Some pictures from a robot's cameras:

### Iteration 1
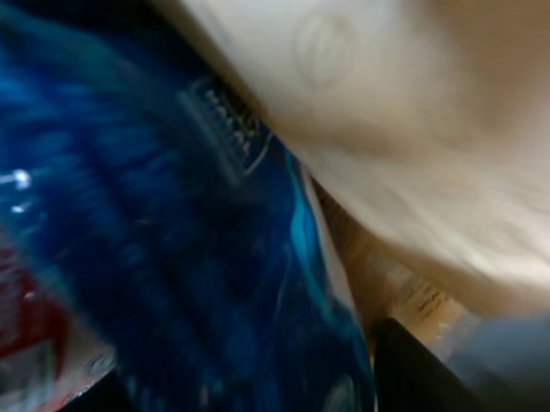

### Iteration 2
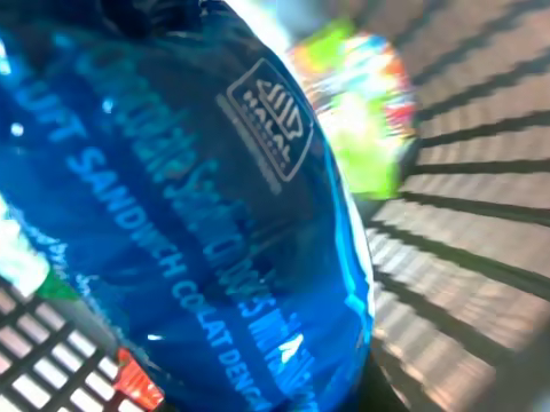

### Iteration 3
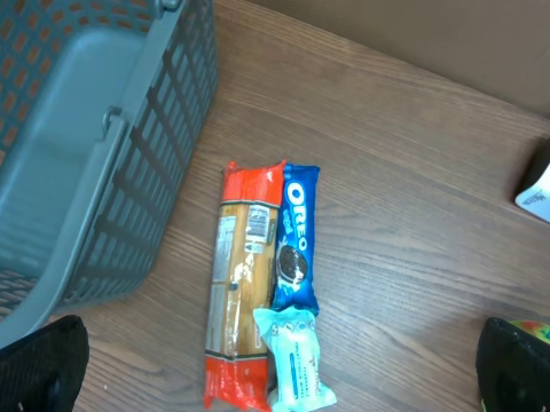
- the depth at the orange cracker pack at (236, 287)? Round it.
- The camera is 43 centimeters from the orange cracker pack at (236, 287).
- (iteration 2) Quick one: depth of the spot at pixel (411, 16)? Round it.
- Somewhere near 26 centimeters.
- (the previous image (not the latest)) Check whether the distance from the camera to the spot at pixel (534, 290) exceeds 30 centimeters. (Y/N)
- N
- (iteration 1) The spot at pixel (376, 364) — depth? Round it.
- Its depth is about 7 centimeters.
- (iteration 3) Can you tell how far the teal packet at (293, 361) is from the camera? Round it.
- Maybe 41 centimeters.
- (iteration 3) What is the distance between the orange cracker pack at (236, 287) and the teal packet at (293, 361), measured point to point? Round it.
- Around 10 centimeters.
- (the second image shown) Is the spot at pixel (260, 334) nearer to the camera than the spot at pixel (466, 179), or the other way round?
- The spot at pixel (260, 334), it seems.
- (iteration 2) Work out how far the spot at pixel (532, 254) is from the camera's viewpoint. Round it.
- The depth is 18 centimeters.
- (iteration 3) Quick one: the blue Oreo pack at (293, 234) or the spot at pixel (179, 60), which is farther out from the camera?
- The blue Oreo pack at (293, 234) sits farther back.
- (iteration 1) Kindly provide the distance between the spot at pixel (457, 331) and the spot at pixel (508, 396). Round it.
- roughly 3 centimeters
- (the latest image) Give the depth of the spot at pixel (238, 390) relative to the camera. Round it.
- About 40 centimeters from the camera.
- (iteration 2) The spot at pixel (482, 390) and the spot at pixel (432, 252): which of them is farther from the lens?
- The spot at pixel (432, 252) is farther.
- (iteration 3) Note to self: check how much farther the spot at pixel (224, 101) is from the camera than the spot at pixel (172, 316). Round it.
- 8 centimeters behind.
